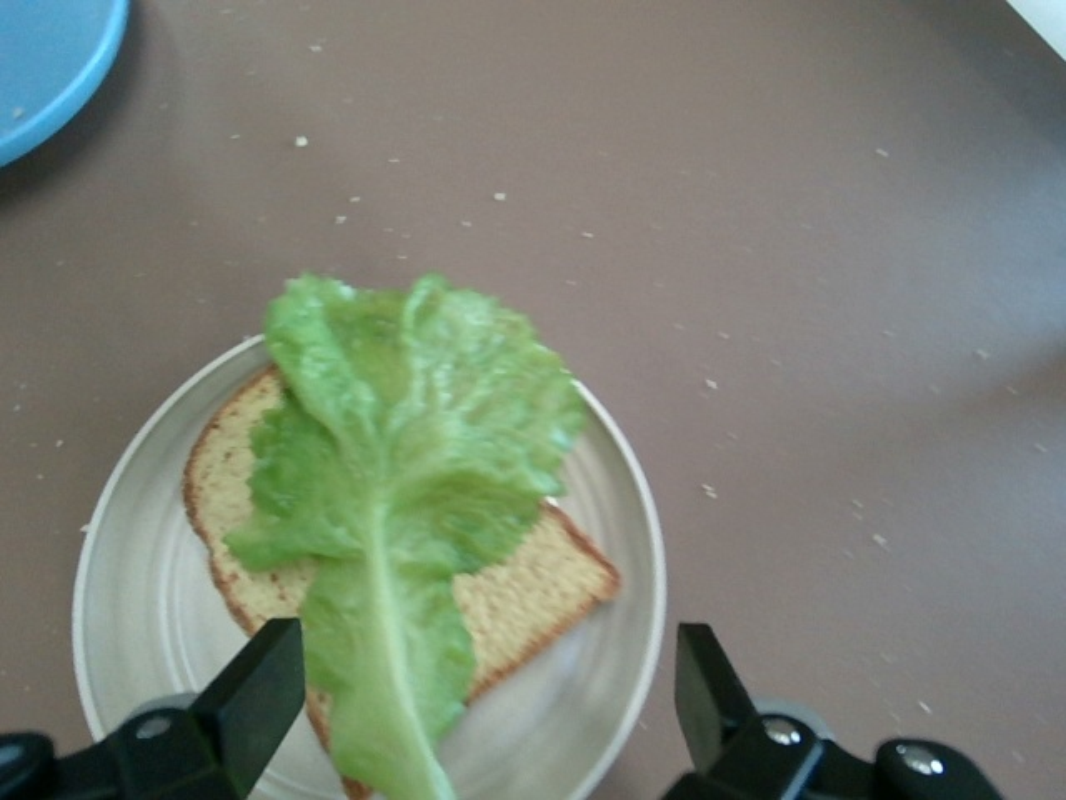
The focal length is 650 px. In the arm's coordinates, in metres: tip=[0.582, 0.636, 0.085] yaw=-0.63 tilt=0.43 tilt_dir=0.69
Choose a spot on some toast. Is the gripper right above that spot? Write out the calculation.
Toast: at (520, 604)
Spot straight below the gripper: (485, 627)
Error right in the image ≈ 0.012 m
Error up in the image ≈ 0.007 m
Image right, in the arm's axes = (cos(yaw), sin(yaw)) = (cos(-0.63), sin(-0.63)) = (0.808, -0.589)
Image up, in the arm's axes = (-sin(yaw), cos(yaw)) = (0.589, 0.808)
Move = error right * image right + error up * image up = 0.012 * (0.808, -0.589) + 0.007 * (0.589, 0.808) = (0.014, -0.001) m
New position = tip + move = (0.582, 0.636) + (0.014, -0.001) = (0.596, 0.635) m
Distance to move = sqrt(0.014^2 + (-0.001)^2) = 0.014 m
Lined up (within 0.02 m)? 0.014 < 0.02, so yes
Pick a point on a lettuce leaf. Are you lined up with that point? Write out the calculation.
Lettuce leaf: at (417, 440)
Spot straight below the gripper: (485, 627)
Error right in the image ≈ -0.024 m
Error up in the image ≈ 0.060 m
Image right, in the arm's axes = (cos(yaw), sin(yaw)) = (cos(-0.63), sin(-0.63)) = (0.808, -0.589)
Image up, in the arm's axes = (-sin(yaw), cos(yaw)) = (0.589, 0.808)
Move = error right * image right + error up * image up = -0.024 * (0.808, -0.589) + 0.060 * (0.589, 0.808) = (0.016, 0.063) m
New position = tip + move = (0.582, 0.636) + (0.016, 0.063) = (0.598, 0.699) m
Distance to move = sqrt(0.016^2 + 0.063^2) = 0.065 m
Lined up (within 0.02 m)? 0.065 >= 0.02, so no
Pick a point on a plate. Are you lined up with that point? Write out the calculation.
Plate: at (157, 632)
Spot straight below the gripper: (485, 627)
Error right in the image ≈ -0.111 m
Error up in the image ≈ 0.001 m
Image right, in the arm's axes = (cos(yaw), sin(yaw)) = (cos(-0.63), sin(-0.63)) = (0.808, -0.589)
Image up, in the arm's axes = (-sin(yaw), cos(yaw)) = (0.589, 0.808)
Move = error right * image right + error up * image up = -0.111 * (0.808, -0.589) + 0.001 * (0.589, 0.808) = (-0.089, 0.066) m
New position = tip + move = (0.582, 0.636) + (-0.089, 0.066) = (0.493, 0.702) m
Distance to move = sqrt((-0.089)^2 + 0.066^2) = 0.111 m
Lined up (within 0.02 m)? 0.111 >= 0.02, so no
